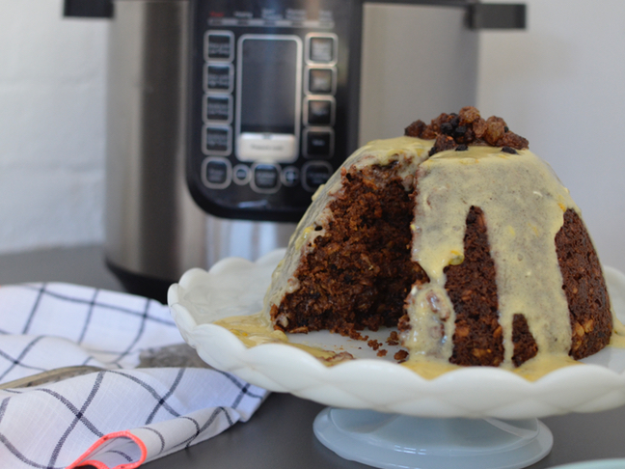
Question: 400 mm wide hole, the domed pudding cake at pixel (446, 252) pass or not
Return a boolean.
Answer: True

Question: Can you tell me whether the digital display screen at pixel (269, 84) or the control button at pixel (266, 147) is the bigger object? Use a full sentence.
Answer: Comparing the digital display screen at pixel (269, 84) with the control button at pixel (266, 147) by longest dimension, the larger is the digital display screen.

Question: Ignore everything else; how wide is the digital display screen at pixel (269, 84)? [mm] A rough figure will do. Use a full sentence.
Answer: The estimated width of the digital display screen at pixel (269, 84) is 44 mm.

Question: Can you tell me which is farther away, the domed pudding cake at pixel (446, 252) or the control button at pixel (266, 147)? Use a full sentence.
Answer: Of the pair the domed pudding cake at pixel (446, 252) and the control button at pixel (266, 147), the one farther out is the control button.

